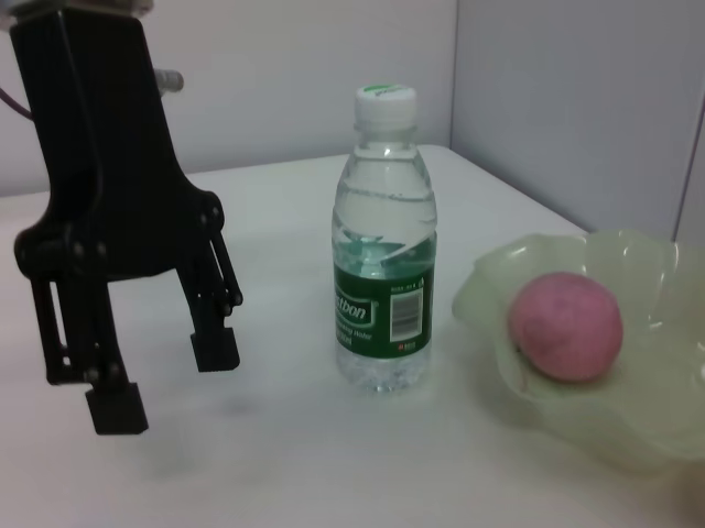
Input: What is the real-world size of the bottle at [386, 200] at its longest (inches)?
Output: 7 in.
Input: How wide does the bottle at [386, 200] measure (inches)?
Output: 2 in.
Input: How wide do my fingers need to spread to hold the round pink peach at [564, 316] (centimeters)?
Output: 7 cm.
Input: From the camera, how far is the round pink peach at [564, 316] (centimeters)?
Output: 38 cm.
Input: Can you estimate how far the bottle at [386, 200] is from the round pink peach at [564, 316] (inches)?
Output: 5 in.
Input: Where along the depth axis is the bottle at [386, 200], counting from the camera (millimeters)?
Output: 351 mm.
